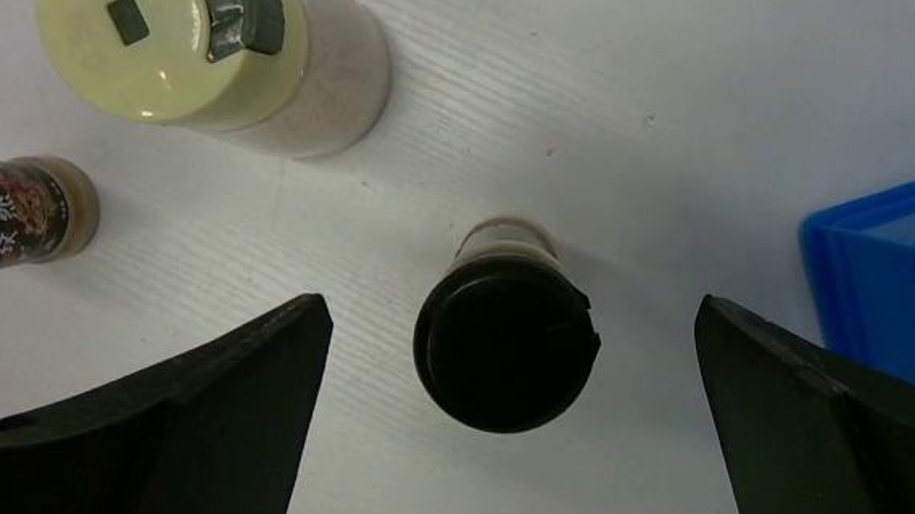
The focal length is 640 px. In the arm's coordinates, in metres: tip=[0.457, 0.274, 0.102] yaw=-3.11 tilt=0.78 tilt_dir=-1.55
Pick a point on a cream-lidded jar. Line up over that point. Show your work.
Cream-lidded jar: pixel (176, 12)
Where the gripper would land: (508, 307)
Offset right in the picture ≈ -0.068 m
Offset up in the picture ≈ 0.065 m
Picture right, in the arm's axes = (cos(yaw), sin(yaw)) = (cos(-3.11), sin(-3.11)) = (-1.000, -0.032)
Picture up, in the arm's axes = (-sin(yaw), cos(yaw)) = (0.032, -1.000)
Move = offset right × picture right + offset up × picture up = -0.068 × (-1.000, -0.032) + 0.065 × (0.032, -1.000) = (0.070, -0.063) m
New position = tip + move = (0.457, 0.274) + (0.070, -0.063) = (0.527, 0.211) m
Length of the move = √(0.070² + (-0.063)²) = 0.094 m
Lined up before moving (within 0.02 m)? 0.094 ≥ 0.02, so no
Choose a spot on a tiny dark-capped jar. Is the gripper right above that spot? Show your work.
Tiny dark-capped jar: pixel (506, 350)
Where the gripper would land: (508, 307)
Offset right in the picture ≈ 0.000 m
Offset up in the picture ≈ -0.007 m
Picture right, in the arm's axes = (cos(yaw), sin(yaw)) = (cos(-3.11), sin(-3.11)) = (-1.000, -0.032)
Picture up, in the arm's axes = (-sin(yaw), cos(yaw)) = (0.032, -1.000)
Move = offset right × picture right + offset up × picture up = 0.000 × (-1.000, -0.032) + (-0.007) × (0.032, -1.000) = (0.000, 0.007) m
New position = tip + move = (0.457, 0.274) + (0.000, 0.007) = (0.457, 0.281) m
Length of the move = √(0.000² + 0.007²) = 0.007 m
Lined up (within 0.02 m)? 0.007 < 0.02, so yes
